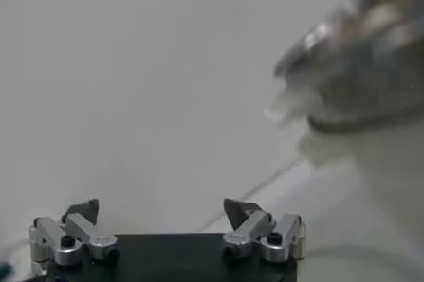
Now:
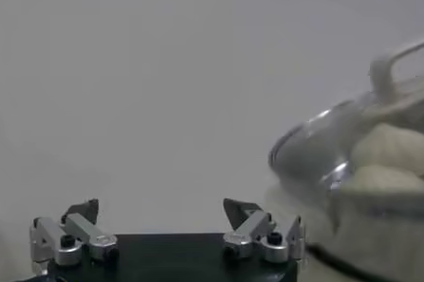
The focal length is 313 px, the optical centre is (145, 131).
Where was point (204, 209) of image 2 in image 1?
[247, 141]
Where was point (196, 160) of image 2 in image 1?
[230, 98]
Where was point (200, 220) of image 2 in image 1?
[246, 152]
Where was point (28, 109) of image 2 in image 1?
[77, 89]
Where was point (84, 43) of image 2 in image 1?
[109, 20]
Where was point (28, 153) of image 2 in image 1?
[85, 126]
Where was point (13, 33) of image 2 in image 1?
[50, 28]
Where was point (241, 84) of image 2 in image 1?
[256, 19]
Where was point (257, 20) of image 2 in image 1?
out of view
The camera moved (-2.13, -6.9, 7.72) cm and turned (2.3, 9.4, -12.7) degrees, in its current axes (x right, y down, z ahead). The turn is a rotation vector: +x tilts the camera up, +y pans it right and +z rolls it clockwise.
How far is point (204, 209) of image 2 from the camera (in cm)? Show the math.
In image 1: (247, 141)
Lens distortion: small
With the camera's turn undone = (247, 141) rotated by (-2.3, -9.4, 12.7) degrees = (187, 169)
Shift in y = 169 − 209 = -40 px
Pixels from centre = 169 − 131 = 38 px
Depth = (focal length × move down − pixels from centre × move ahead) / shift = (313 × (-6.9) − 38 × 7.72) / (-40) = (-2159.7 − 293.36) / (-40) = -2453.06 / (-40) = 61.3 cm
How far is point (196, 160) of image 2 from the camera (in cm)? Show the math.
In image 1: (230, 98)
Lens distortion: small
With the camera's turn undone = (230, 98) rotated by (-2.3, -9.4, 12.7) degrees = (181, 125)
Shift in y = 125 − 160 = -35 px
Pixels from centre = 125 − 131 = -6 px
Depth = (focal length × move down − pixels from centre × move ahead) / shift = (313 × (-6.9) − (-6) × 7.72) / (-35) = (-2159.7 − (-46.32)) / (-35) = -2113.38 / (-35) = 60.4 cm
